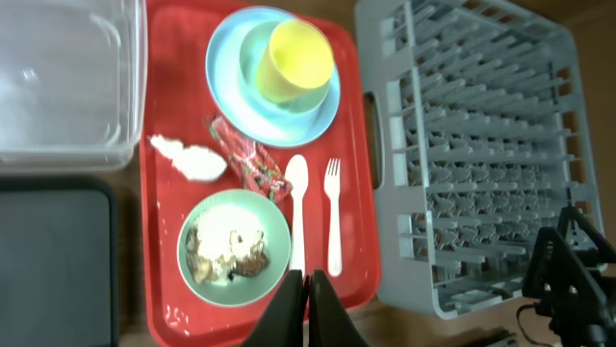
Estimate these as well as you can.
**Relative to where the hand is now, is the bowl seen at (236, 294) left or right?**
Hmm, left.

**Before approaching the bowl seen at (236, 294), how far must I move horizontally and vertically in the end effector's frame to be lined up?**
It's 8.0 cm left and 19.8 cm down in the gripper's frame.

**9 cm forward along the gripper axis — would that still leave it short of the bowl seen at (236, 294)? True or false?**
True

